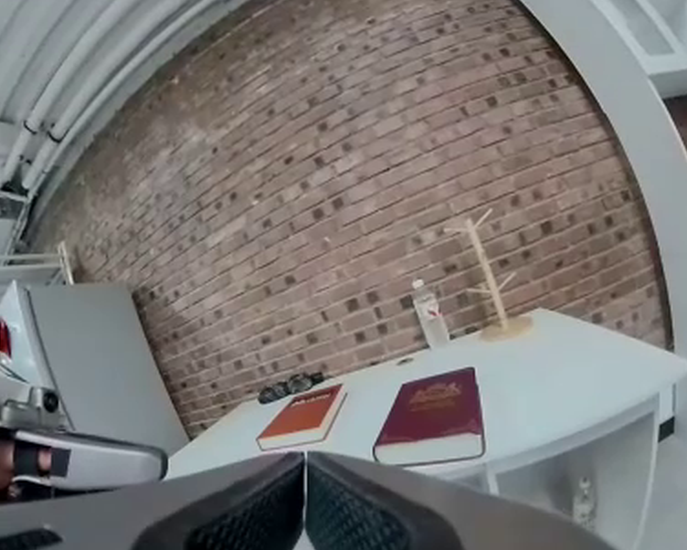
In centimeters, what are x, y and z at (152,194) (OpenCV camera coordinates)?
(-92.0, -42.8, 116.8)

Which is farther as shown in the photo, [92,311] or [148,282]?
[148,282]

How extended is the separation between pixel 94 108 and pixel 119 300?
109.0 centimetres

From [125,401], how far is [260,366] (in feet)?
2.027

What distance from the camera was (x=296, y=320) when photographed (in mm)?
1021

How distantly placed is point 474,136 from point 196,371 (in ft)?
4.852

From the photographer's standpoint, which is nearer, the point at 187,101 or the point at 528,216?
the point at 528,216

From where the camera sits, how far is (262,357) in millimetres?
1051

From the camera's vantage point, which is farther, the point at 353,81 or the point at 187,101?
the point at 187,101

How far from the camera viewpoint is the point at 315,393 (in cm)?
74.3

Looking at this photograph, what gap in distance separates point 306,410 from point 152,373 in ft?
2.980

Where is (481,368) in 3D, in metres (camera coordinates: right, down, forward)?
(0.323, 0.205, 0.591)

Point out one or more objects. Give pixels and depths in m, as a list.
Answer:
- wooden stand (494,293): 0.758 m
- bottle (432,317): 0.833 m

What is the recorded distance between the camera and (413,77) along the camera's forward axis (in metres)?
0.931

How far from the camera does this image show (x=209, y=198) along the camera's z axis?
1.099 metres

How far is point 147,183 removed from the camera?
1178 mm

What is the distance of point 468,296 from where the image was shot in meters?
0.901

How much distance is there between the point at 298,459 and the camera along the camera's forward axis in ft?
0.309
